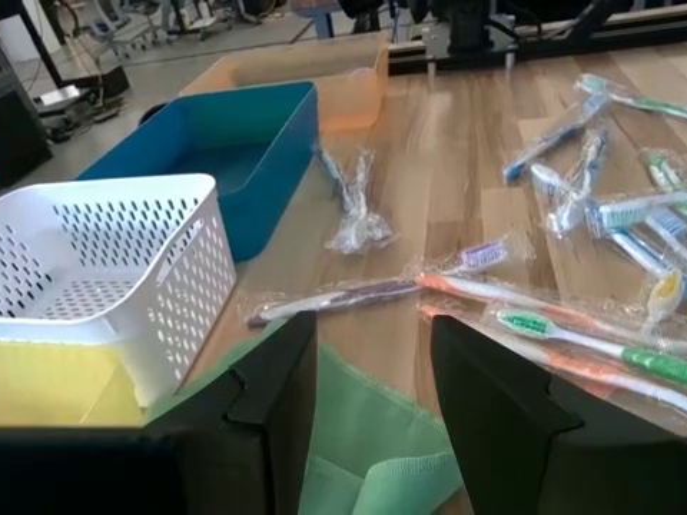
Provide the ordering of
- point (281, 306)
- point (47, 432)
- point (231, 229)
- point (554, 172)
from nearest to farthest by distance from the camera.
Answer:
1. point (47, 432)
2. point (281, 306)
3. point (231, 229)
4. point (554, 172)

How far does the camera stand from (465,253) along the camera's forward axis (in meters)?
0.330

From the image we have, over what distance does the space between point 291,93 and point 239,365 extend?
1.657 ft

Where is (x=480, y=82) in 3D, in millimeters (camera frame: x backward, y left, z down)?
(-628, -184, -236)

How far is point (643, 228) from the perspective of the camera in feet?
1.057

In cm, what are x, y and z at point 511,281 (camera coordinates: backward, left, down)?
(-31.5, -11.3, 1.6)

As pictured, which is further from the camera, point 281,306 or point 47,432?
point 281,306

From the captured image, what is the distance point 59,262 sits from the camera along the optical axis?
0.396 metres

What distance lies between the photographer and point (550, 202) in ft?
1.249

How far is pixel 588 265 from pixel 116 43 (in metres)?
5.864

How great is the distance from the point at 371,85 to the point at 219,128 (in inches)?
7.67

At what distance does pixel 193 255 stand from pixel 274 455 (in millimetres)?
248

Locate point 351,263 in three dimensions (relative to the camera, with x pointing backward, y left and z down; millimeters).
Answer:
(-362, -6, 5)

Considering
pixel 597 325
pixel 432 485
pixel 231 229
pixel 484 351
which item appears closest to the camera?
pixel 484 351

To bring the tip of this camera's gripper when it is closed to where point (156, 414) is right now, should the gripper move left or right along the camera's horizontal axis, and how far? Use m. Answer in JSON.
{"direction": "left", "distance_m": 0.116}

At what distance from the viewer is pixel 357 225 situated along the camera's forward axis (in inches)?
15.22

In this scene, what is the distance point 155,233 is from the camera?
0.364 meters

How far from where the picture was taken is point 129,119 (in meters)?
3.585

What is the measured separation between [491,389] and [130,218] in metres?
0.349

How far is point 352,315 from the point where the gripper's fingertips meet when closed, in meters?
0.208

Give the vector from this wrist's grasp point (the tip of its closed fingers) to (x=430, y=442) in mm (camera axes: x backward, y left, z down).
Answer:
(-124, -36, 74)

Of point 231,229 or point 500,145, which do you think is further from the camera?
point 500,145

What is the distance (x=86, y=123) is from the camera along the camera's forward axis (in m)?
3.644

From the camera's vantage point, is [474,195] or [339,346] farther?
[474,195]

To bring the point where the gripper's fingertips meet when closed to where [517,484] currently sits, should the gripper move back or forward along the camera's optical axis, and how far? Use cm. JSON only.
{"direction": "back", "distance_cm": 4.2}

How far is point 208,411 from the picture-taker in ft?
0.203

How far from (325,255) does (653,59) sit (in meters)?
0.522
